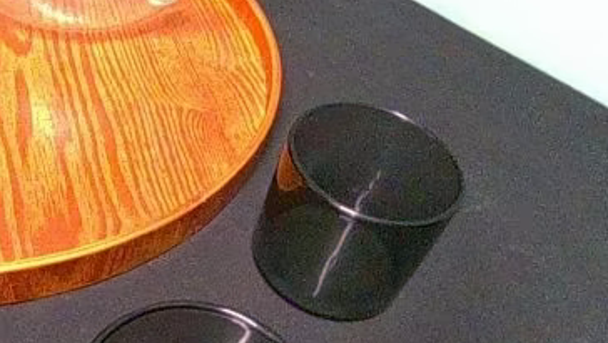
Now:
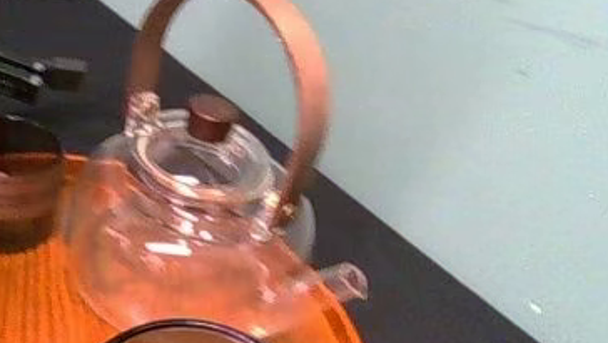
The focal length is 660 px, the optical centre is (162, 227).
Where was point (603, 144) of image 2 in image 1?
out of view
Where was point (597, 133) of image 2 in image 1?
out of view
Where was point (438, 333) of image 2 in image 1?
[340, 14]
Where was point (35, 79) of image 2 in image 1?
out of view
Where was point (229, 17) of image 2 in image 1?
out of view
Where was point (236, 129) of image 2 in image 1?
out of view
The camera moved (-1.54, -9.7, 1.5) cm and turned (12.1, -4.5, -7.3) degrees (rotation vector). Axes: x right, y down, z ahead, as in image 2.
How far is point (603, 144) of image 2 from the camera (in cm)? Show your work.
In image 1: out of view, so can't triangulate
Estimated depth: about 38.0 cm
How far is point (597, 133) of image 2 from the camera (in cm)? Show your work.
In image 1: out of view, so can't triangulate
Estimated depth: about 38.1 cm
